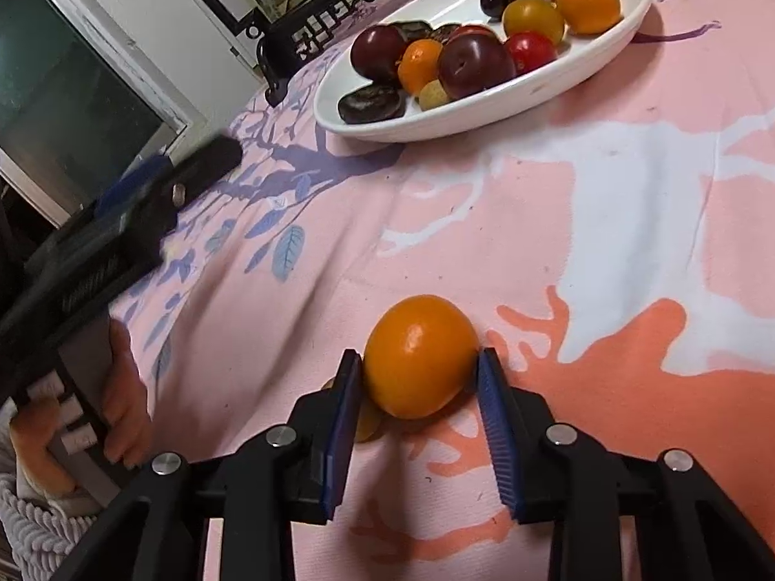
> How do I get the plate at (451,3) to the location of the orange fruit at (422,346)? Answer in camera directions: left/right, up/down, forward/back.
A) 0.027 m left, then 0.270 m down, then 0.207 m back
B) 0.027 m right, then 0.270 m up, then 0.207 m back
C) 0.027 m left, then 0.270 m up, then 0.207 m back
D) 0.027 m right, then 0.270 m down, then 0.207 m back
A
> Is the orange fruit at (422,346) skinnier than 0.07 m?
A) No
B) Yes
B
